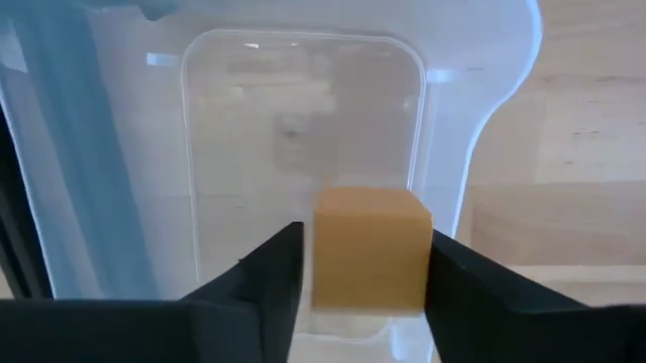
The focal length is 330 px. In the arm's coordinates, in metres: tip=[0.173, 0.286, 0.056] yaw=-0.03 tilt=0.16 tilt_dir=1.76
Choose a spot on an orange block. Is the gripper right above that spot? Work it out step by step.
Orange block: at (367, 248)
Spot straight below the gripper: (356, 241)
Offset right in the image ~ 0.002 m
Offset up in the image ~ 0.006 m, ignoring height (the point only appears below the landing spot because of the viewpoint)
Image right, in the arm's axes = (cos(yaw), sin(yaw)) = (cos(-0.03), sin(-0.03)) = (1.000, -0.030)
Image up, in the arm's axes = (-sin(yaw), cos(yaw)) = (0.030, 1.000)
Move = offset right * image right + offset up * image up = 0.002 * (1.000, -0.030) + 0.006 * (0.030, 1.000) = (0.002, 0.006) m
Goal = tip + move = (0.173, 0.286) + (0.002, 0.006) = (0.175, 0.292) m
Distance to move = sqrt(0.002**2 + 0.006**2) = 0.006 m
Lined up (within 0.02 m)? 0.006 < 0.02, so yes
